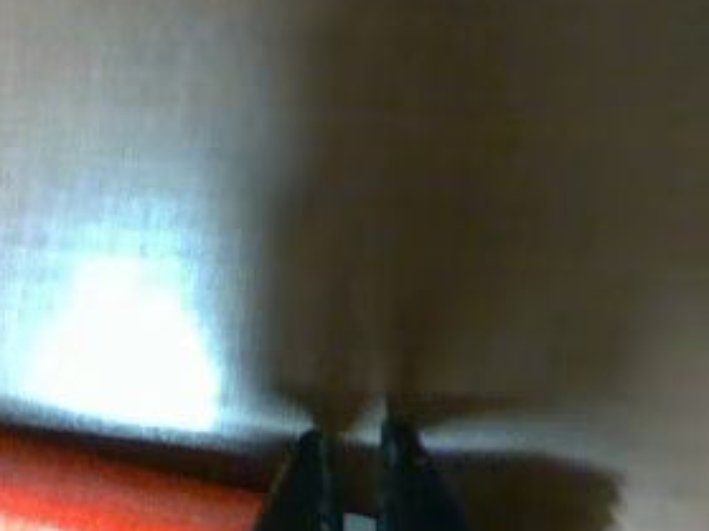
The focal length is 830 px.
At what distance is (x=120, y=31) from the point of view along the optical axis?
9.5 cm

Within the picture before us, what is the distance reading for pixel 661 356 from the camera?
0.103 m

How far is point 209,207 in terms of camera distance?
0.100 meters

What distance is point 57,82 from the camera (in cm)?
9.7

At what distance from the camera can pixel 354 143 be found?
9.7 centimetres

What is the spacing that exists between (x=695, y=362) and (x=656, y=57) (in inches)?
1.47

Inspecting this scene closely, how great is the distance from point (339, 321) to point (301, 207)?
0.015 meters

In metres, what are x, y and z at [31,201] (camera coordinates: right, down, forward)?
(-0.040, -0.008, 0.101)

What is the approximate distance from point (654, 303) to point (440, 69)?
0.125 ft

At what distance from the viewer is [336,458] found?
109mm

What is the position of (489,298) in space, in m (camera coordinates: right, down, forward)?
(0.016, 0.004, 0.102)

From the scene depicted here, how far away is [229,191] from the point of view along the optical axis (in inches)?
3.92

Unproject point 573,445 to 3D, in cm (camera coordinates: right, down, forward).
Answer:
(2.7, 2.2, 10.7)

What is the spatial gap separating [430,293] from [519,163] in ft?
0.062

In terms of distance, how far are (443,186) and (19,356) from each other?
0.193 feet

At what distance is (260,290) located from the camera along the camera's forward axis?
103 mm

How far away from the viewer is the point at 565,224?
9.8 centimetres
